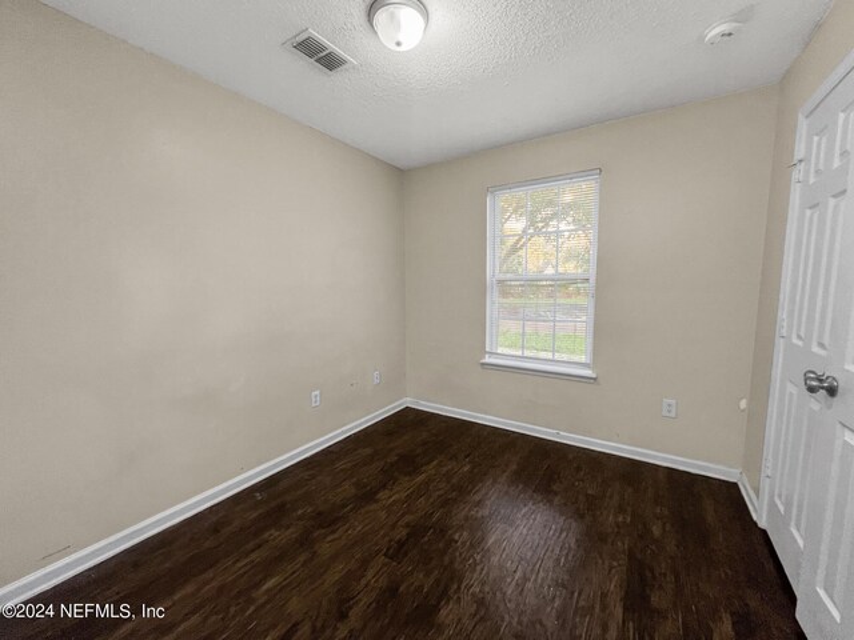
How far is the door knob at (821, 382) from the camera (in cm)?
122.9
